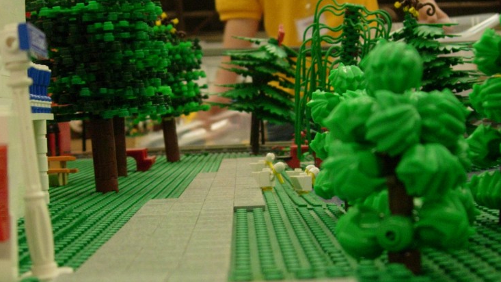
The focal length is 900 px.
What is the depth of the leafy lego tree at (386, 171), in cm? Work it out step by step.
Endpoints: (395, 40), (414, 273)
Actual span: about 7.0 cm
Span in the image = sqrt((414 - 395)^2 + (273 - 40)^2) = 234 px
Distance = focal length * actual span / span in the image = 900 * 7.0 / 234 = 26.9 cm
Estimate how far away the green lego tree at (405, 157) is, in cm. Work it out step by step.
Endpoints: (395, 41), (395, 263)
Actual span: about 6.7 cm
Span in the image = 263 - 41 = 222 px
Distance = focal length * actual span / span in the image = 900 * 6.7 / 222 = 27.2 cm
